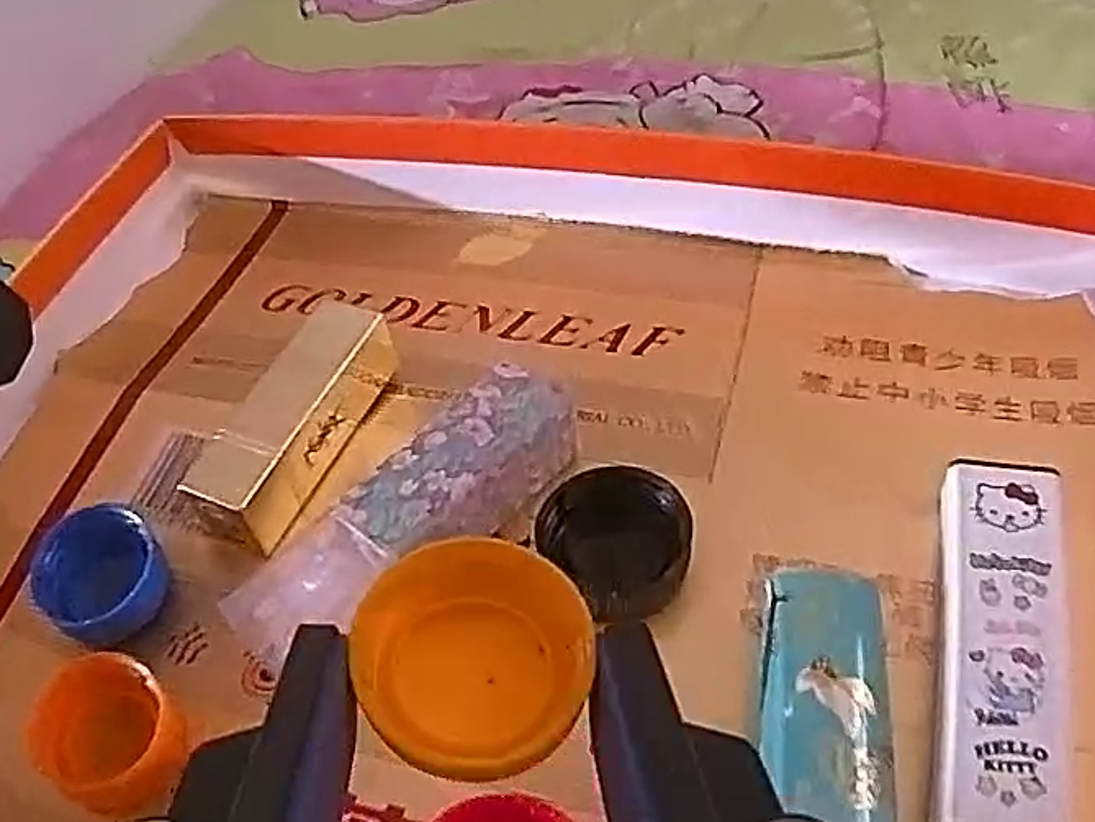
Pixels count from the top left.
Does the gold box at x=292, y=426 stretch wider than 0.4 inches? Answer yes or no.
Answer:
yes
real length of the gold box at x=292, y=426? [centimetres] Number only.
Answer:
6
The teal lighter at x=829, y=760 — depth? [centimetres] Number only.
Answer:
15
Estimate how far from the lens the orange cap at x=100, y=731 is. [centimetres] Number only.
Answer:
18
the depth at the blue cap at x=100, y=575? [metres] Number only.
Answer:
0.21
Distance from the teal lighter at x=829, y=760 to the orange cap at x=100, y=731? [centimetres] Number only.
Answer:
14
